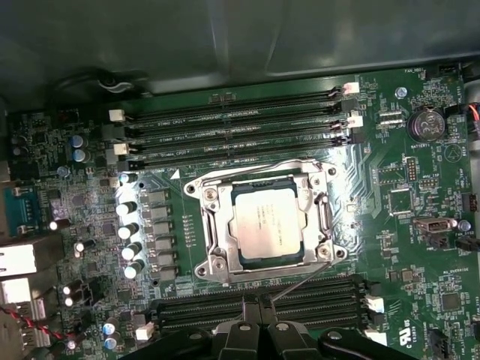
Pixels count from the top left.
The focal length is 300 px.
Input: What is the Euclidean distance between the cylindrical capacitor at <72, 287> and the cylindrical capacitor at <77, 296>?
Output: 7 mm
